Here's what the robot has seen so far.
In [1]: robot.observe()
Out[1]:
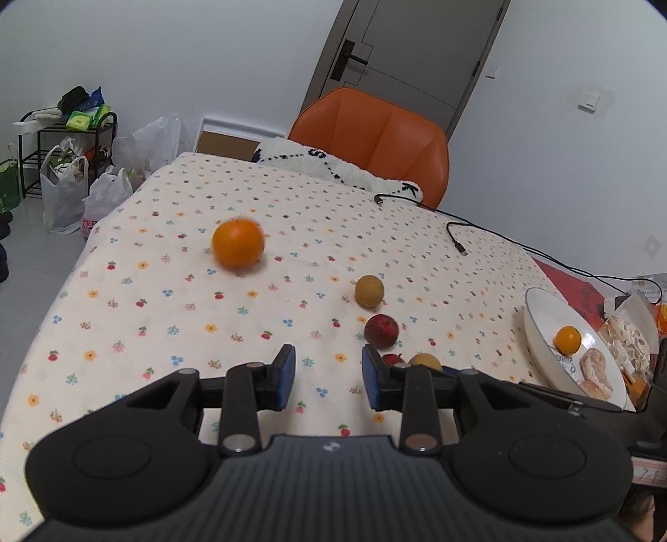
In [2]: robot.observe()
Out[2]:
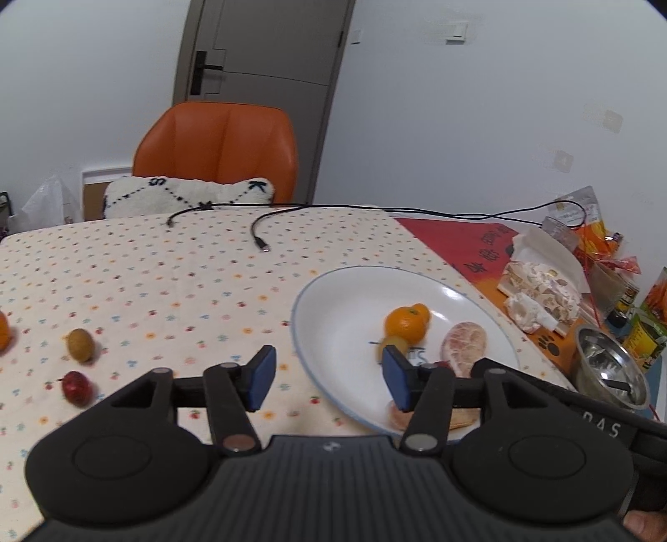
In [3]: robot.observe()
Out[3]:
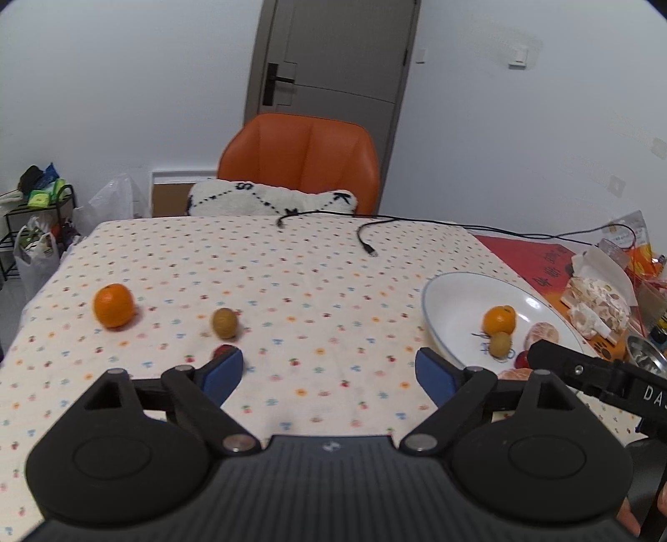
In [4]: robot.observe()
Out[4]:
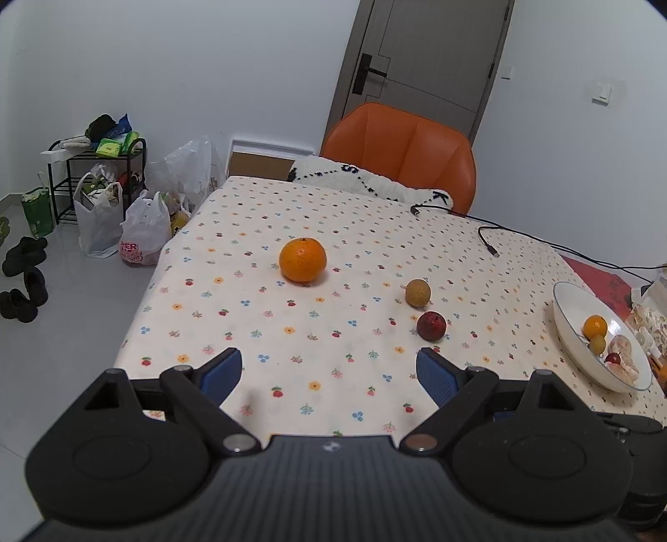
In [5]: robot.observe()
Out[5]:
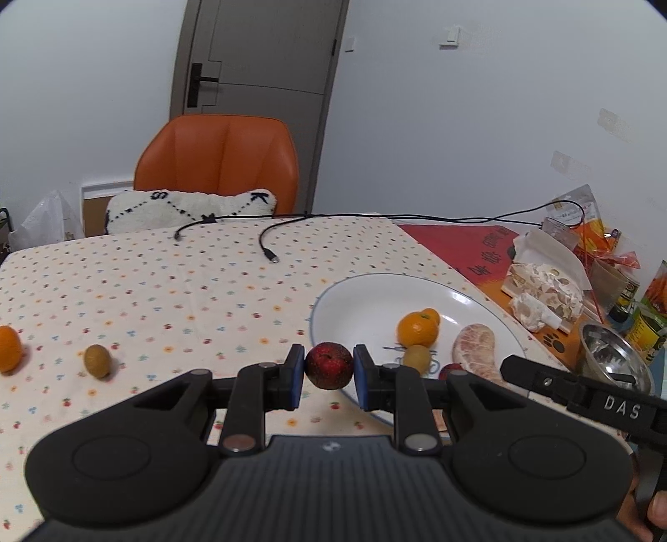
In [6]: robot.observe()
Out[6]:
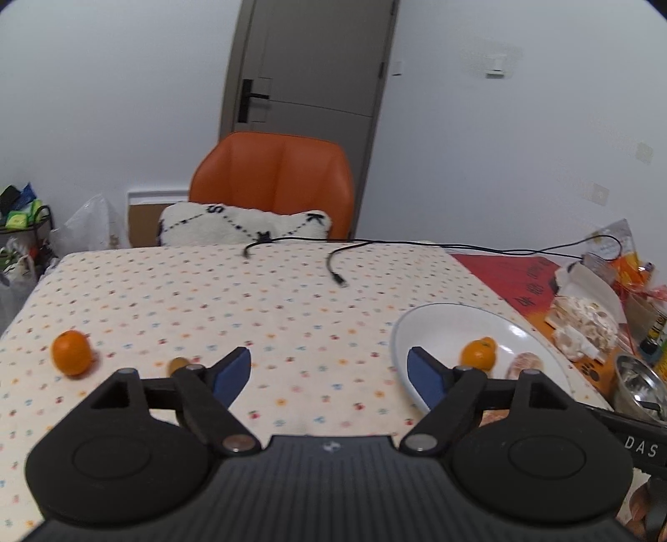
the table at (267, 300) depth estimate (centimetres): 37
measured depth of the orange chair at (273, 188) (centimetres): 89
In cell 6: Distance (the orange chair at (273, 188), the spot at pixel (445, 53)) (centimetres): 104
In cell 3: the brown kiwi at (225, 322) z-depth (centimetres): 25
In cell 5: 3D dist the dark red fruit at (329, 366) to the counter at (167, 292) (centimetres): 24
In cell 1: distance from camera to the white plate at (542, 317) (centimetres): 35
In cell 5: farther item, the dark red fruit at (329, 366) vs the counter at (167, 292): counter
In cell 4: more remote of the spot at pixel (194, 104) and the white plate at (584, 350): spot at pixel (194, 104)
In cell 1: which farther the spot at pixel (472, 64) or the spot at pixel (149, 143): spot at pixel (472, 64)
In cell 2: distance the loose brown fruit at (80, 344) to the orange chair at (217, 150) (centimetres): 75
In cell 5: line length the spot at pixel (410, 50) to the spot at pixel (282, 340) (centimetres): 131
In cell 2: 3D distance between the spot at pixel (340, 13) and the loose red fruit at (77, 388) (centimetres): 193
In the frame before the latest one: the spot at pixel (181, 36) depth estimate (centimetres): 102
